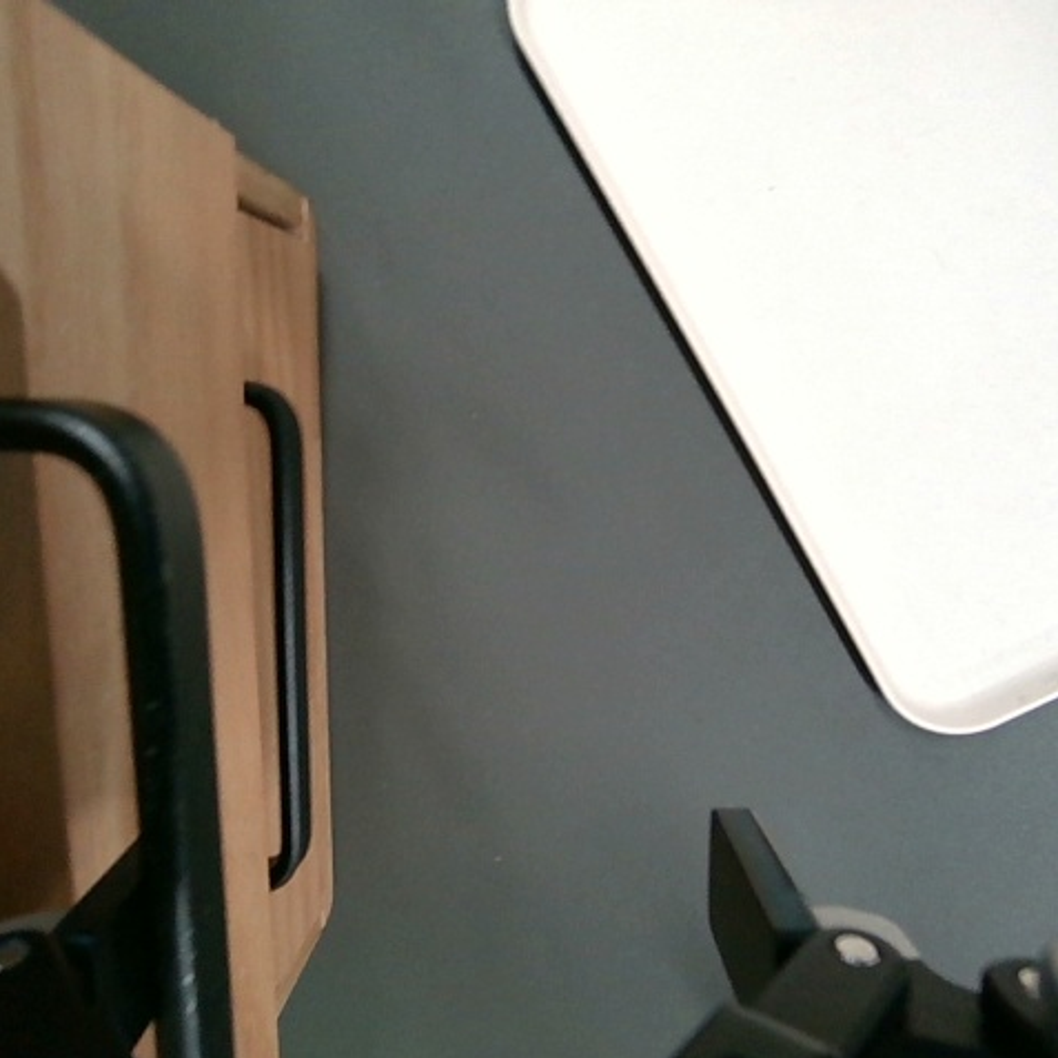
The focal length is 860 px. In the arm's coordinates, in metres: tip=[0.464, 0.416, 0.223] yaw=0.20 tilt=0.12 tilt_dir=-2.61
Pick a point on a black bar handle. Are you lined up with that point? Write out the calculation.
Black bar handle: at (140, 475)
Spot straight below the gripper: (544, 561)
Offset right in the picture ≈ -0.035 m
Offset up in the picture ≈ 0.067 m
Picture right, in the arm's axes = (cos(yaw), sin(yaw)) = (cos(0.20), sin(0.20)) = (0.980, 0.199)
Picture up, in the arm's axes = (-sin(yaw), cos(yaw)) = (-0.199, 0.980)
Move = offset right * picture right + offset up * picture up = -0.035 * (0.980, 0.199) + 0.067 * (-0.199, 0.980) = (-0.048, 0.059) m
Goal = tip + move = (0.464, 0.416) + (-0.048, 0.059) = (0.416, 0.475) m
Length of the move = sqrt((-0.048)^2 + 0.059^2) = 0.076 m
Lined up (within 0.02 m)? 0.076 >= 0.02, so no
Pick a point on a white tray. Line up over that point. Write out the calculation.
White tray: at (914, 216)
Spot straight below the gripper: (544, 561)
Offset right in the picture ≈ 0.153 m
Offset up in the picture ≈ 0.145 m
Picture right, in the arm's axes = (cos(yaw), sin(yaw)) = (cos(0.20), sin(0.20)) = (0.980, 0.199)
Picture up, in the arm's axes = (-sin(yaw), cos(yaw)) = (-0.199, 0.980)
Move = offset right * picture right + offset up * picture up = 0.153 * (0.980, 0.199) + 0.145 * (-0.199, 0.980) = (0.121, 0.173) m
Goal = tip + move = (0.464, 0.416) + (0.121, 0.173) = (0.585, 0.589) m
Length of the move = sqrt(0.121^2 + 0.173^2) = 0.211 m
Lined up already (within 0.02 m)? 0.211 >= 0.02, so no
